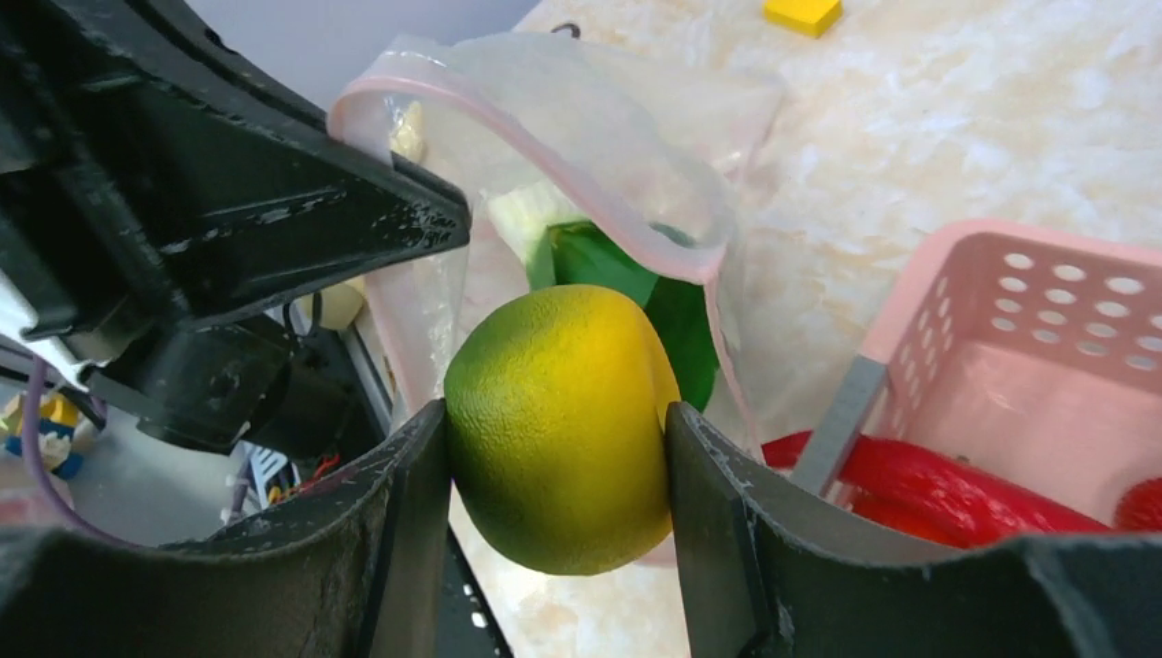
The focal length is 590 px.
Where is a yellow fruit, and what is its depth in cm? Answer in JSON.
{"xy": [558, 383], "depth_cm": 12.7}
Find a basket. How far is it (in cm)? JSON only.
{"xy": [1006, 373], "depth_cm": 25.6}
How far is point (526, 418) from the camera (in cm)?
12.5
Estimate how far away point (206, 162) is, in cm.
14.8
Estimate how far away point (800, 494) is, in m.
0.09
